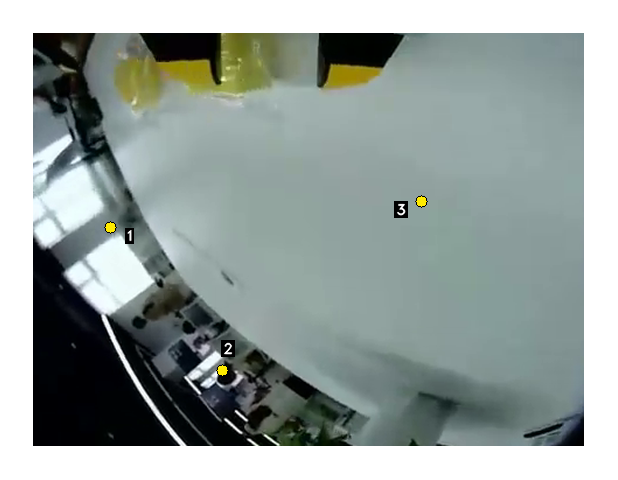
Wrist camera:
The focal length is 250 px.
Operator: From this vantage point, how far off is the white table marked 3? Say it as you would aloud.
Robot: Fourteen centimetres
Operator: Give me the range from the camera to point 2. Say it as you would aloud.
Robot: Two hundred fifty-three centimetres
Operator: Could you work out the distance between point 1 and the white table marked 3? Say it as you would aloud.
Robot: Five hundred twenty-two centimetres
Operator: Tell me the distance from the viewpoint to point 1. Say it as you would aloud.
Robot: Three hundred sixty-seven centimetres
